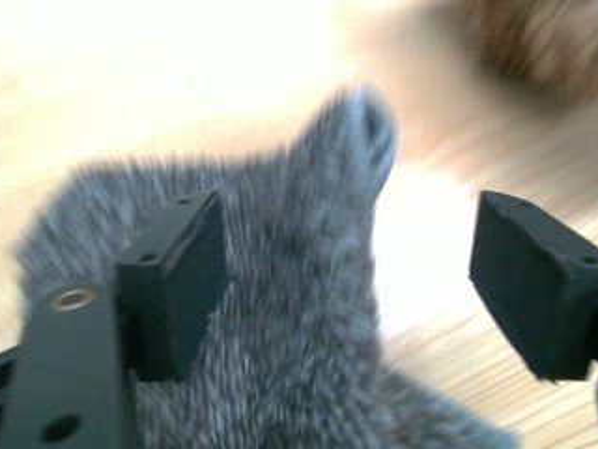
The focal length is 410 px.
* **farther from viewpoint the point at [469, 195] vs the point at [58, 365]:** The point at [469, 195].
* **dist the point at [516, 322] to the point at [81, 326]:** 8.3 centimetres.
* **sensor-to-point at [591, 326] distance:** 6.9 centimetres.
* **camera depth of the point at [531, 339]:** 7.7 centimetres.
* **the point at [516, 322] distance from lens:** 8.3 centimetres.
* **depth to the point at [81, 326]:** 6.7 centimetres.
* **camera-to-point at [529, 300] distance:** 7.8 centimetres.
